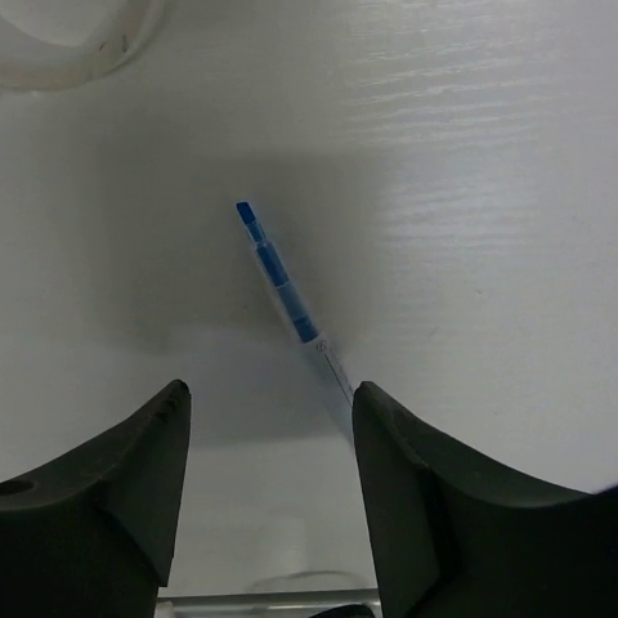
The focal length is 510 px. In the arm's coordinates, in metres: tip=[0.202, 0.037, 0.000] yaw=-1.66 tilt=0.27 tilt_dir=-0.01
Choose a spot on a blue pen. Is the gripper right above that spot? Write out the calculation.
Blue pen: at (339, 393)
Going straight down, the gripper lands at: (272, 360)
Error right in the image ≈ 0.022 m
Error up in the image ≈ -0.014 m
Image right, in the arm's axes = (cos(yaw), sin(yaw)) = (cos(-1.66), sin(-1.66)) = (-0.089, -0.996)
Image up, in the arm's axes = (-sin(yaw), cos(yaw)) = (0.996, -0.089)
Move = error right * image right + error up * image up = 0.022 * (-0.089, -0.996) + (-0.014) * (0.996, -0.089) = (-0.016, -0.021) m
Target = tip + move = (0.202, 0.037) + (-0.016, -0.021) = (0.186, 0.016) m
Length of the move = sqrt((-0.016)^2 + (-0.021)^2) = 0.026 m
Lined up (within 0.02 m)? 0.026 >= 0.02, so no
